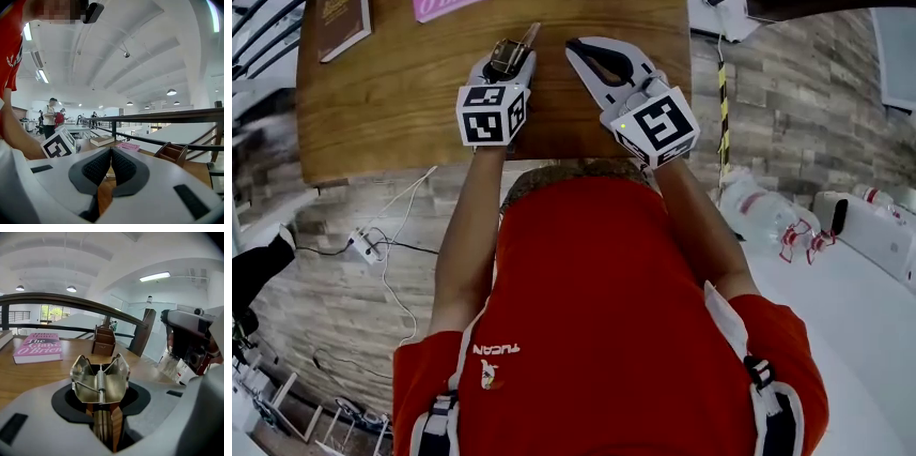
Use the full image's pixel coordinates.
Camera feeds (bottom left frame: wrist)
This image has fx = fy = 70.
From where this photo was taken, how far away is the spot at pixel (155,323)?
8.7 feet
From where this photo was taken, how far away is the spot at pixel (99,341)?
1.1 feet
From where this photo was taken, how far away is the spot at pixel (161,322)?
8.0 feet
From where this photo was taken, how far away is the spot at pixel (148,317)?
3.3 feet
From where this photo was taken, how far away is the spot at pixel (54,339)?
0.8 feet
